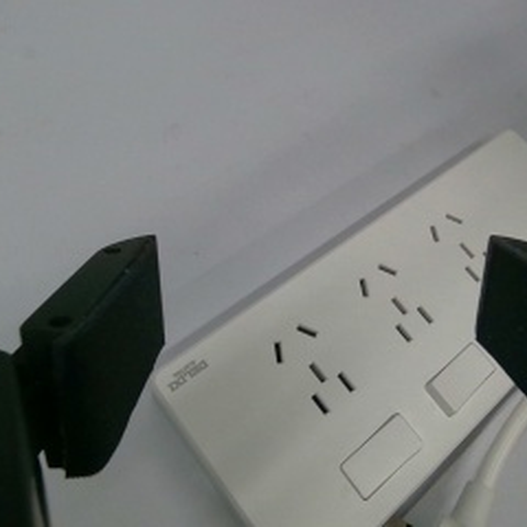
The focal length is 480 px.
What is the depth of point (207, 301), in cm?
20.1
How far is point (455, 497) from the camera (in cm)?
19.0
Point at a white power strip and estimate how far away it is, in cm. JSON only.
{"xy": [326, 396], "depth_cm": 17.1}
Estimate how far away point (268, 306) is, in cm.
18.1
